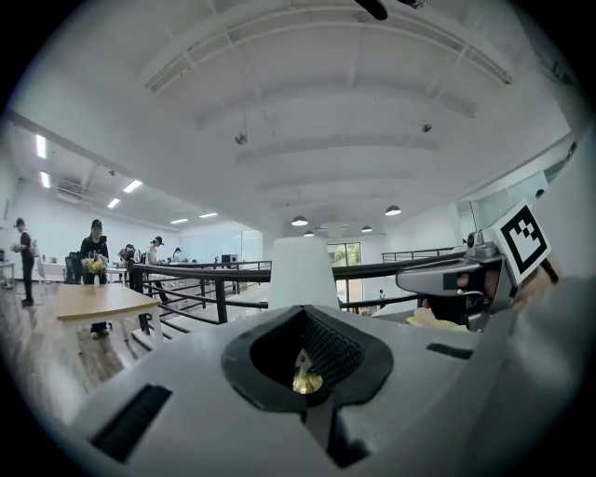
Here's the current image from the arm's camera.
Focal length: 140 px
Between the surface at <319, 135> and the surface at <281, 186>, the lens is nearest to the surface at <319, 135>.
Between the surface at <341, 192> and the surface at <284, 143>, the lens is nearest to the surface at <284, 143>.
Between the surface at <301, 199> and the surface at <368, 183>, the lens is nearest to the surface at <368, 183>.
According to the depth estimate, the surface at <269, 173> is 4.12 m from the camera.
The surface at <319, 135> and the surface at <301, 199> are 3.18 m apart.
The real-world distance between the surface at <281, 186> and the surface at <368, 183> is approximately 3.15 m.
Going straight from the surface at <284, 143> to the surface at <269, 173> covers 1.31 m.
